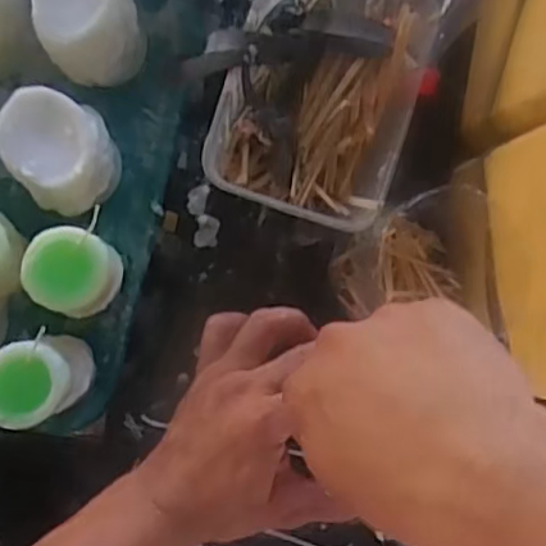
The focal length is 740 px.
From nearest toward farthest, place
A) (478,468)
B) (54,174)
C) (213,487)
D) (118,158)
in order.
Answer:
(478,468) < (213,487) < (54,174) < (118,158)

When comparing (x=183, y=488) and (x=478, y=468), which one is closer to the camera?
(x=478, y=468)

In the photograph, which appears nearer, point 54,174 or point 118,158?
point 54,174

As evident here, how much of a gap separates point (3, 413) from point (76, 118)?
183mm

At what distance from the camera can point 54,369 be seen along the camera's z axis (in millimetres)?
438

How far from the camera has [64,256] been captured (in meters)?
0.441

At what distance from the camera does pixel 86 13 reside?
0.460m

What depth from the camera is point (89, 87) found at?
54.5 centimetres

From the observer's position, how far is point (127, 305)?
0.540m

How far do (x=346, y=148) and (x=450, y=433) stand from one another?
26.5cm

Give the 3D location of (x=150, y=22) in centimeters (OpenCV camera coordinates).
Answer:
(-9.3, -19.0, 55.9)

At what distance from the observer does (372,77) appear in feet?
1.567

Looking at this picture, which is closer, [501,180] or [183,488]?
[183,488]

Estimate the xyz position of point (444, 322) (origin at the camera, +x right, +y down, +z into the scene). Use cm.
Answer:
(6.9, 2.0, 30.1)

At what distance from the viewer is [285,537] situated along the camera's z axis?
0.518 meters

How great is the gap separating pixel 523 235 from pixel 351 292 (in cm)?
11.7

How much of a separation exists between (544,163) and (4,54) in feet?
1.195

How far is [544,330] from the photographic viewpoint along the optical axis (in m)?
0.427

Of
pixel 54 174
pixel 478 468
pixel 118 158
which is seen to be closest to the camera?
pixel 478 468

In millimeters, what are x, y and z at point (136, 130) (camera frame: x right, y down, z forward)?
(-104, -109, 563)

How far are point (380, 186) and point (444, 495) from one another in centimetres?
25.8

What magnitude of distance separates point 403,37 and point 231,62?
111 mm

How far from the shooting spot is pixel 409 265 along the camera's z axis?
0.514 m
